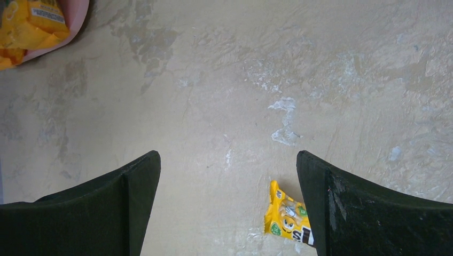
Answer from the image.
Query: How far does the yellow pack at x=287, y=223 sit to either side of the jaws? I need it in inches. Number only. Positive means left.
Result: -2.5
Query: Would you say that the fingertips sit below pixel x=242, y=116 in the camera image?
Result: yes
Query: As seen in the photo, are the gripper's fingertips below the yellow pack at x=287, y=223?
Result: no
